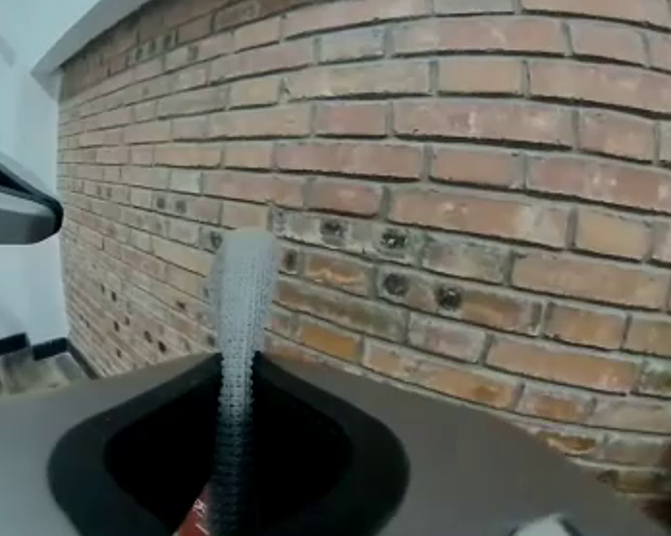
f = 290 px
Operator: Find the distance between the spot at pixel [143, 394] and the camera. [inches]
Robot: Around 2.6 inches
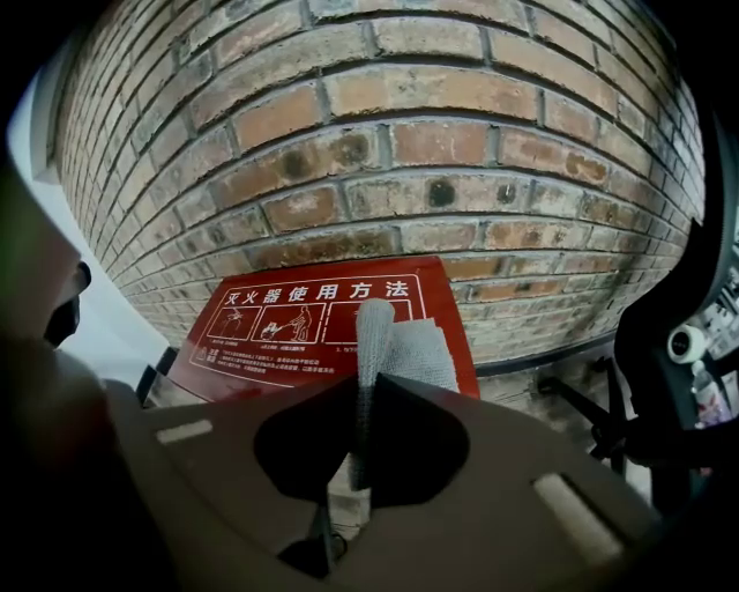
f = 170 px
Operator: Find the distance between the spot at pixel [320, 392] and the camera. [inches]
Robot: Around 2.8 inches
